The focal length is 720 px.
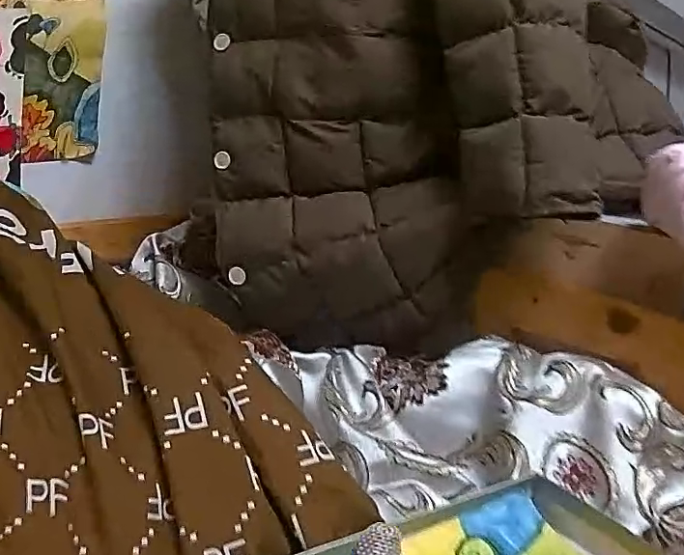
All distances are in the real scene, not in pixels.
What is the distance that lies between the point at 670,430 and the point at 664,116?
1.575 ft

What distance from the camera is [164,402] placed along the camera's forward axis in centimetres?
51.4

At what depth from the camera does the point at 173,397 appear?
1.701ft

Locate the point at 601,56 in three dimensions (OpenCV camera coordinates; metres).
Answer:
(0.323, -0.297, 0.862)

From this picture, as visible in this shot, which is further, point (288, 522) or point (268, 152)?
point (268, 152)

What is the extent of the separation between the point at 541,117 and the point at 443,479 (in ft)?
1.139

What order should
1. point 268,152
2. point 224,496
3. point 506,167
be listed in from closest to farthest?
point 224,496 < point 506,167 < point 268,152

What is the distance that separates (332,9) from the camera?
2.473 ft

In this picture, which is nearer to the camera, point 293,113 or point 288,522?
point 288,522

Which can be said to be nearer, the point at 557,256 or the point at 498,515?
the point at 498,515

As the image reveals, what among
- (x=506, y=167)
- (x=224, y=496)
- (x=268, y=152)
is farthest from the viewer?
(x=268, y=152)

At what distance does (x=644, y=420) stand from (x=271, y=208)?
0.458 m

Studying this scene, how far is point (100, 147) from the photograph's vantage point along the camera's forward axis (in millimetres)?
1022

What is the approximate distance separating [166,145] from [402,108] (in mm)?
458

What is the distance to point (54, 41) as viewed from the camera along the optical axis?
0.944 meters

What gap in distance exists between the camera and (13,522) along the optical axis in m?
0.409

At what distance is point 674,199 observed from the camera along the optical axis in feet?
1.899

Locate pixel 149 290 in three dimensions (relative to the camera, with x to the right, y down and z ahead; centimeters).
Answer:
(-16.4, 0.7, 60.7)

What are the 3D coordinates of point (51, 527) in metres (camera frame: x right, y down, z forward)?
(-0.192, 0.155, 0.425)

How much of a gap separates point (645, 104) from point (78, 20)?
776 mm

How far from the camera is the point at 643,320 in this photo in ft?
2.086

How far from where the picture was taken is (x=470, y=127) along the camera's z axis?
2.323 ft

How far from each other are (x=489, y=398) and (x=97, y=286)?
0.362m
